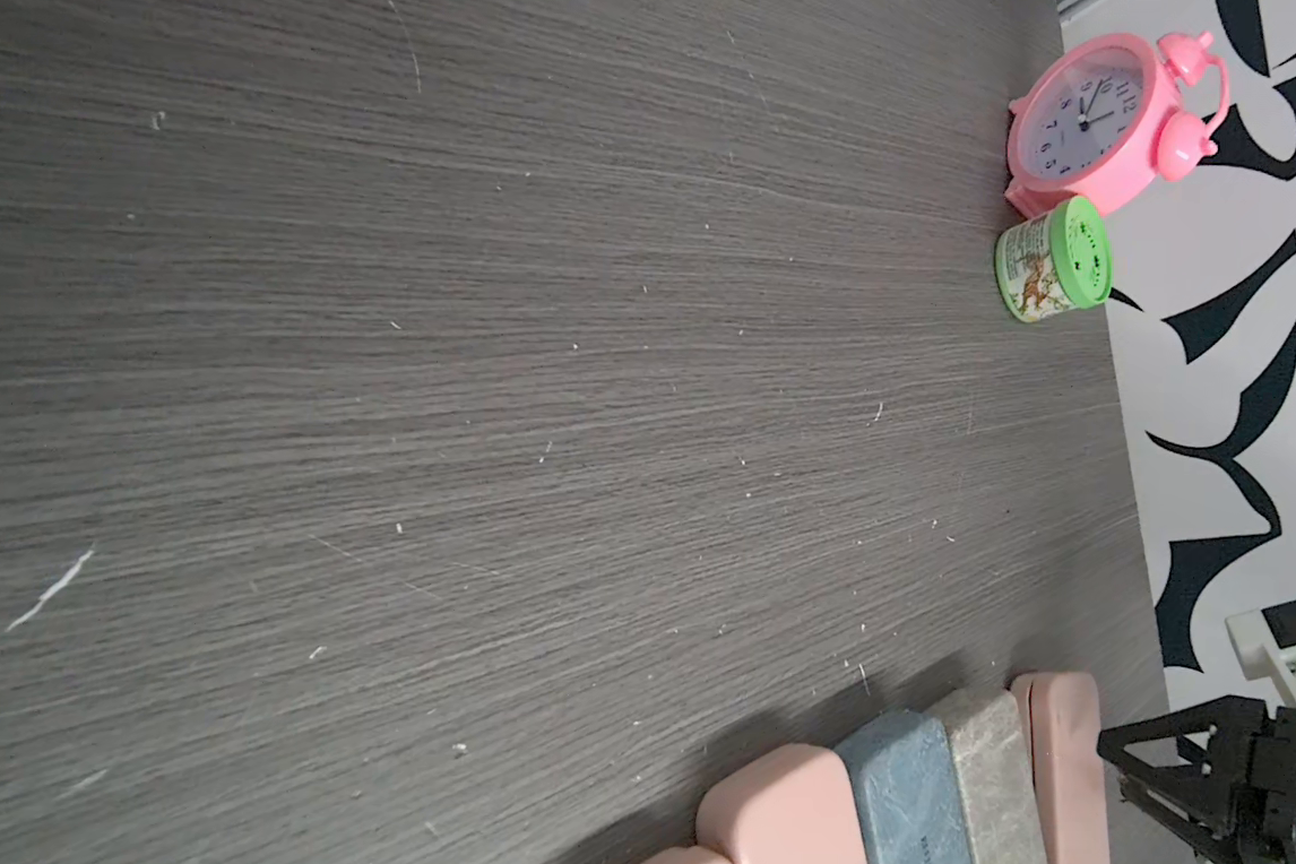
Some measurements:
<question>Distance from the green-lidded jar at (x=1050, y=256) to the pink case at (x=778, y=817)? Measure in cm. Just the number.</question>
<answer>38.2</answer>
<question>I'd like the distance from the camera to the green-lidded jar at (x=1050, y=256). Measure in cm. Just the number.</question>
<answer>49.5</answer>
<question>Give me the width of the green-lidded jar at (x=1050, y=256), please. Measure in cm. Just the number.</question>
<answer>7.7</answer>
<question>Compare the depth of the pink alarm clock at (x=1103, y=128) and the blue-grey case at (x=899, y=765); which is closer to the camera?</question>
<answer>blue-grey case</answer>
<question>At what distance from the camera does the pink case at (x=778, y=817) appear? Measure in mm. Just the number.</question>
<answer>303</answer>
